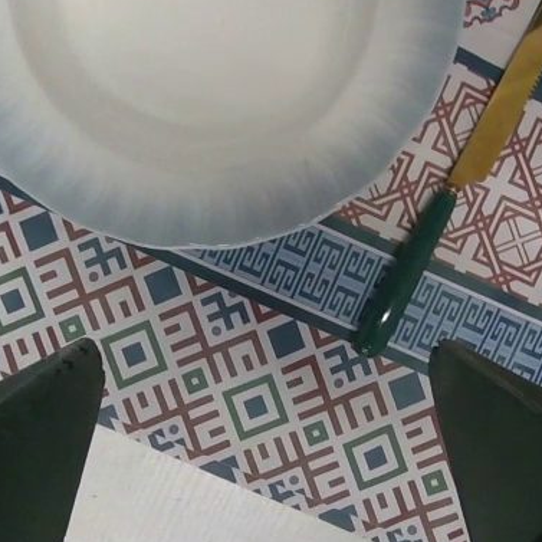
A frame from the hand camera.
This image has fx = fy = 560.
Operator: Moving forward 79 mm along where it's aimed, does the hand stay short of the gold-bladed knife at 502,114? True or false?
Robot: true
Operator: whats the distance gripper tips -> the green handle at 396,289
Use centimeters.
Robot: 11.7
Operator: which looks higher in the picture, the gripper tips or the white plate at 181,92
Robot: the white plate at 181,92
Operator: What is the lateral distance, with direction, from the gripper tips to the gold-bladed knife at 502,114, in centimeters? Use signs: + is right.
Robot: 10.4
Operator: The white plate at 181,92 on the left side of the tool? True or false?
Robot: true
